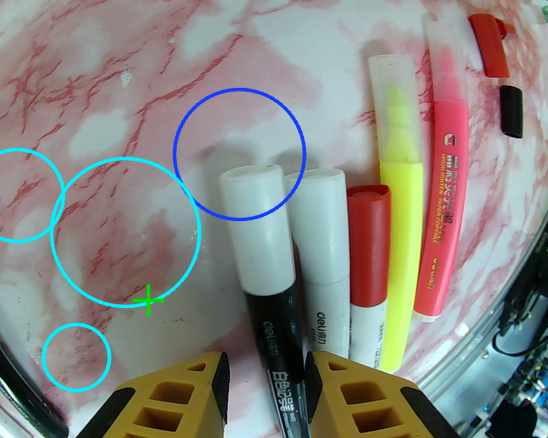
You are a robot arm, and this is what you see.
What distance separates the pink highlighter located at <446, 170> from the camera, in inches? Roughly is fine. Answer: 4 inches
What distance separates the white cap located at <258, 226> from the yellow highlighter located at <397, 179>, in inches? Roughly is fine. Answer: 2 inches
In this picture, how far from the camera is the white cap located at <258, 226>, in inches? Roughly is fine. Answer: 3 inches
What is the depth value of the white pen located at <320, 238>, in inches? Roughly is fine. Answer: 3 inches
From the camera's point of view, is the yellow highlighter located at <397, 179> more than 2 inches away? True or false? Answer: True
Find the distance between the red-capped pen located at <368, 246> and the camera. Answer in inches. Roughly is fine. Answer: 3 inches
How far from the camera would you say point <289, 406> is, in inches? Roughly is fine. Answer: 3 inches
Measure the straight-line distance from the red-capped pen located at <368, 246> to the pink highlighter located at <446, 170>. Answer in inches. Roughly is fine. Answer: 2 inches
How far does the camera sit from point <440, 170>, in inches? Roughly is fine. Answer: 4 inches
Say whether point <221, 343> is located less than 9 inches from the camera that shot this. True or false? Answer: True
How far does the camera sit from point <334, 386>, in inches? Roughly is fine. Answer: 3 inches
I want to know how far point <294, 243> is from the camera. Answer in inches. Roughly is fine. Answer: 3 inches
